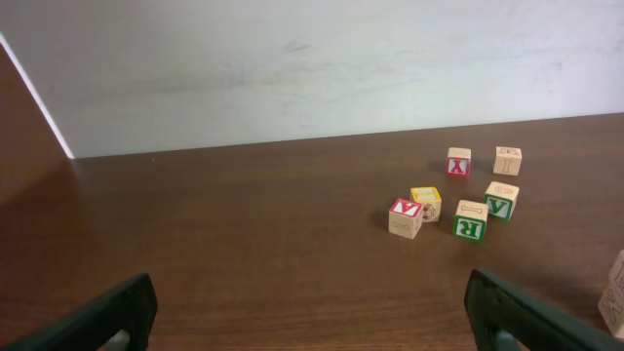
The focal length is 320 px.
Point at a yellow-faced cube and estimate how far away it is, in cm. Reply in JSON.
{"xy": [508, 161], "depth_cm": 43.4}
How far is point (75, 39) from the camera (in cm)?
56.6
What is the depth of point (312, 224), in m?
0.398
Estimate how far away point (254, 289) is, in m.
0.319
